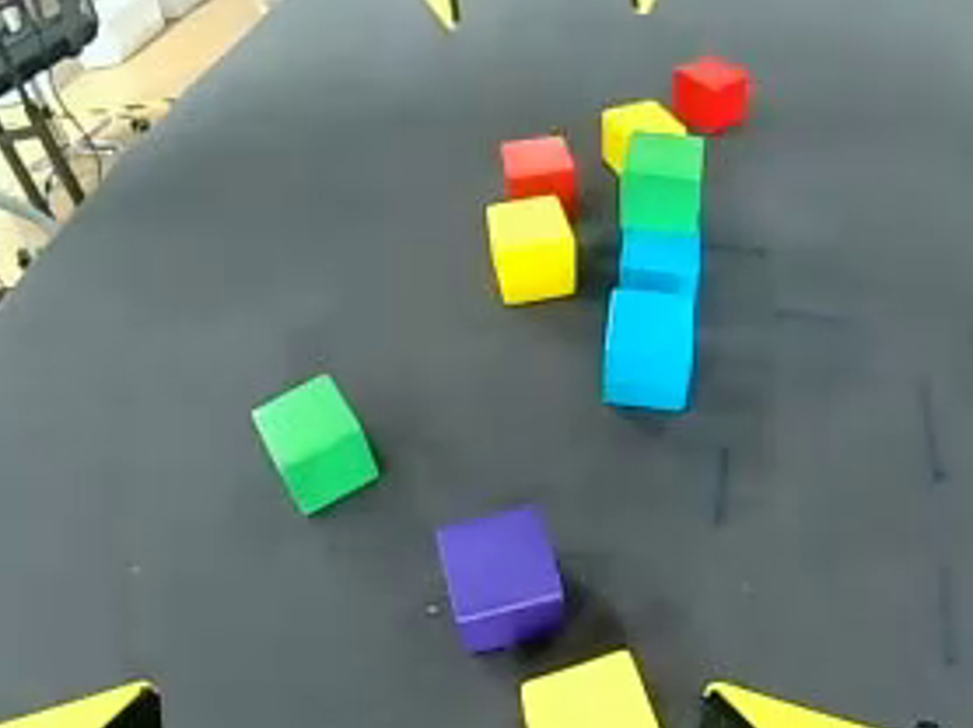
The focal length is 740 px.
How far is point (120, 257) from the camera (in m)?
0.367
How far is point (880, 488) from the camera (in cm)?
22.8
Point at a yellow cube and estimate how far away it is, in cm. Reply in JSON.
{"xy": [593, 726], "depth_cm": 17.1}
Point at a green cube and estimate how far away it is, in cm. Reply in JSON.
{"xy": [320, 453], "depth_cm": 23.5}
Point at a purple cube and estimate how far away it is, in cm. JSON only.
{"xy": [509, 593], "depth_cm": 19.7}
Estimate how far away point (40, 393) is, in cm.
31.2
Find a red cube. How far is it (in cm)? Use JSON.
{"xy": [708, 85], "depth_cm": 34.1}
